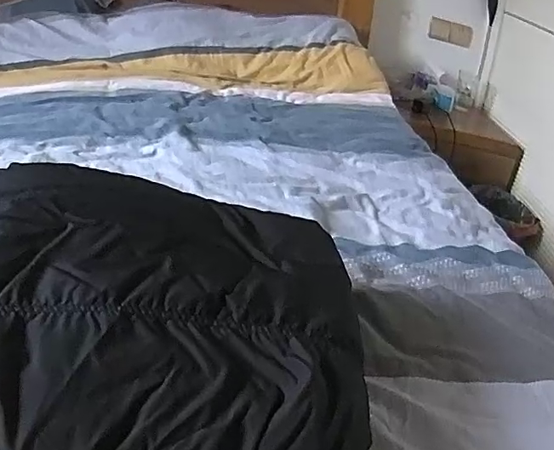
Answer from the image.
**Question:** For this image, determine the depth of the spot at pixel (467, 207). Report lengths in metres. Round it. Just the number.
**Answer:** 0.90

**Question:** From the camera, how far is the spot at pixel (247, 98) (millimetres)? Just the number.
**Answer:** 1262

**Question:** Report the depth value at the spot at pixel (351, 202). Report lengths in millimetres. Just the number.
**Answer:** 852

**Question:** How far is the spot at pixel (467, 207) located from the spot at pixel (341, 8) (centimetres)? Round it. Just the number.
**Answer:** 108

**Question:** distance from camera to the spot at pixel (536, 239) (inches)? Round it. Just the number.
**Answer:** 63

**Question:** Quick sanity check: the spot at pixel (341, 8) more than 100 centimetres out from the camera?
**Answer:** yes

